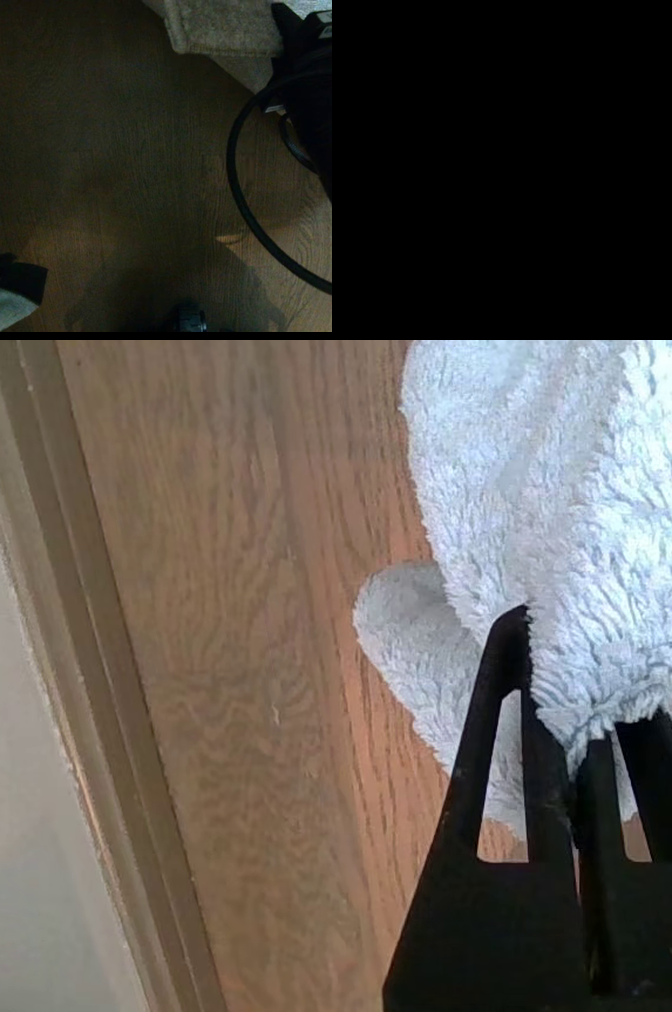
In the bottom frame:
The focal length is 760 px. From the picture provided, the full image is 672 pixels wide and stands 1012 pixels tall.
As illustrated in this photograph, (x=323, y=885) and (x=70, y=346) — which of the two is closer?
(x=70, y=346)

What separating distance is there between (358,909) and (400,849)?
67 mm

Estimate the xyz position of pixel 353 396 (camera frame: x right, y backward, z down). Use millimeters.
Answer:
(11, -434, -158)

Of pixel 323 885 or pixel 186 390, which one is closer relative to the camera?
pixel 186 390

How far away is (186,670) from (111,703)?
0.049 m

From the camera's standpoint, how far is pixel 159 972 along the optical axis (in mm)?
587

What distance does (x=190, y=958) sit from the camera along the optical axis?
61.8 centimetres

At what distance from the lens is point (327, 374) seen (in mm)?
432

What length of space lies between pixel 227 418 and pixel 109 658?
0.554ft

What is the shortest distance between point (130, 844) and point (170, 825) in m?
0.038

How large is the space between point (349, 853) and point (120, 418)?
32.6 centimetres

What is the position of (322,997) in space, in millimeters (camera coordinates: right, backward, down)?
(-8, -639, 263)

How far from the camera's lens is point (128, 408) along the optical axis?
1.514 ft

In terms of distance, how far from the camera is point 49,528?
0.467 m

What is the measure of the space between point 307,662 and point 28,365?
224 mm

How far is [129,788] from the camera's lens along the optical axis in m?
0.542

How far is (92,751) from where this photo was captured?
513 millimetres

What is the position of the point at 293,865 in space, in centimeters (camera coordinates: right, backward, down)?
(-2.9, -58.4, 14.1)

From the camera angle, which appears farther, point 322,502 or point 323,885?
point 323,885

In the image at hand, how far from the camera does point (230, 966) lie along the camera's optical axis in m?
0.639

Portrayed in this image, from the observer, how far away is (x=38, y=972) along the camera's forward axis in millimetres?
493
